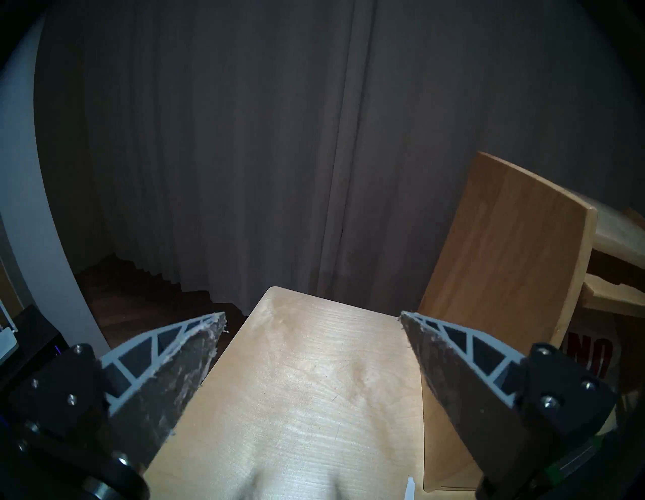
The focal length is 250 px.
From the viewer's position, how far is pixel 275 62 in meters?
0.861

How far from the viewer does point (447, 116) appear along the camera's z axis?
2.704 ft

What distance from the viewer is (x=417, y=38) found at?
727 mm

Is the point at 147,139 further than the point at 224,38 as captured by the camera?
Yes

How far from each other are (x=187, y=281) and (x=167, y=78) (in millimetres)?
1139

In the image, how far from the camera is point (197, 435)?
0.315 metres

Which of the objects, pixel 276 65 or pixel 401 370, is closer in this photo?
pixel 401 370

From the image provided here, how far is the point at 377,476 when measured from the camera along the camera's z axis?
0.291 m

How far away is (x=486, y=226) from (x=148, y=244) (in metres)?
1.812

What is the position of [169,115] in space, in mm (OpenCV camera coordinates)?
(-710, -637, 1060)

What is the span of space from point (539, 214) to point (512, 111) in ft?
2.838

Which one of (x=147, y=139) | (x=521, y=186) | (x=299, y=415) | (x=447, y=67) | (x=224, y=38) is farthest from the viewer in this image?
(x=147, y=139)

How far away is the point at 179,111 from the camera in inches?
41.13

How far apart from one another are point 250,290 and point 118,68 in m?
1.437

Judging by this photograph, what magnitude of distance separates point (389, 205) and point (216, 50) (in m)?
0.970

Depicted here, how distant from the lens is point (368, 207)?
104.4cm

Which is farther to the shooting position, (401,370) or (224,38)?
(224,38)

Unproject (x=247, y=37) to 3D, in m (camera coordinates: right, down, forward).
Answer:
(-0.276, -0.826, 0.834)

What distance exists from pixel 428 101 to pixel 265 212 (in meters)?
0.819

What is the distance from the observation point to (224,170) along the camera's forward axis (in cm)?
111.8

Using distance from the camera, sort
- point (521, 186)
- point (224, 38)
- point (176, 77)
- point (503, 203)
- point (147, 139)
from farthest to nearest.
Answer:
point (147, 139) > point (176, 77) > point (224, 38) > point (503, 203) > point (521, 186)

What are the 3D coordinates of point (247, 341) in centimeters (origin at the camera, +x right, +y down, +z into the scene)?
(-14.0, 18.5, 47.3)

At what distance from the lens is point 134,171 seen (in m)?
1.282
